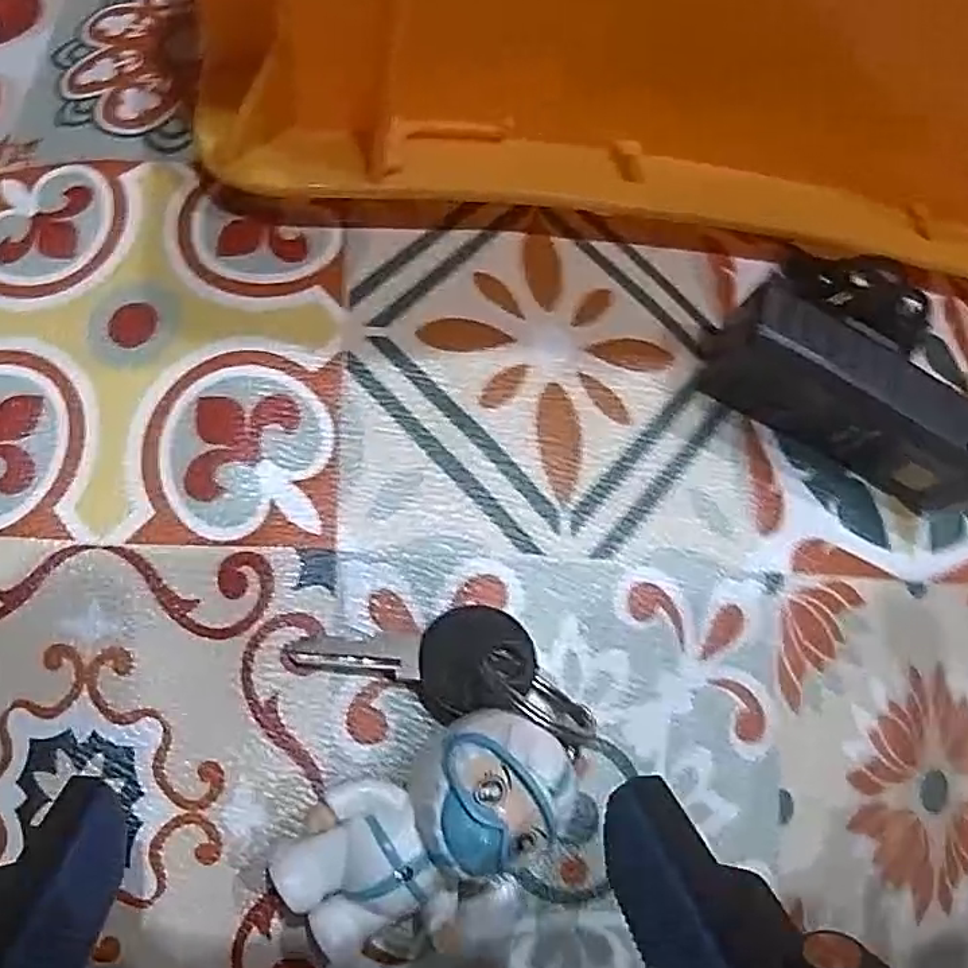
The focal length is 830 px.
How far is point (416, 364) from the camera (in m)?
0.172
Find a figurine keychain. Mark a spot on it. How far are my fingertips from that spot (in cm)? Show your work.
Where the fingertips would meet: pixel (360, 792), depth: about 13.1 cm
Figurine keychain: pixel (494, 788), depth: about 12.4 cm
Ahead = object depth - fingertip depth = 12.4 - 13.1 = -0.7 cm
Right of the fingertips: about 2.1 cm
Down from the fingertips: about -0.2 cm
Straight-line distance = sqrt(ahead^2 + right^2 + down^2) = sqrt((-0.7)^2 + 2.1^2 + (-0.2)^2) = 2.2 cm
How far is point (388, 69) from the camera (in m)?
0.141
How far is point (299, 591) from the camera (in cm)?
15.6
